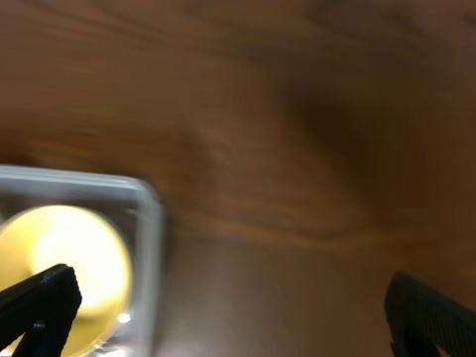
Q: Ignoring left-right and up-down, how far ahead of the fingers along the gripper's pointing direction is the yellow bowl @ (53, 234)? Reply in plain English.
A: The gripper's remaining advance to be level with the yellow bowl @ (53, 234) is 14.8 centimetres.
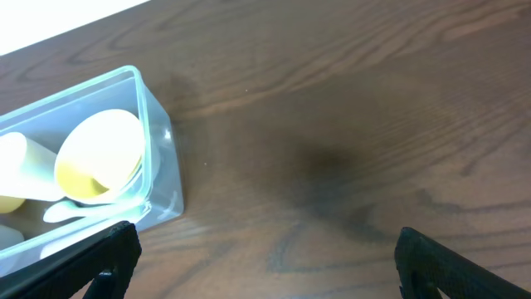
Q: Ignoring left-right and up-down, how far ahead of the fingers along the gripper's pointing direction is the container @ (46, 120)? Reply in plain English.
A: The gripper's remaining advance to be level with the container @ (46, 120) is 25.9 centimetres.
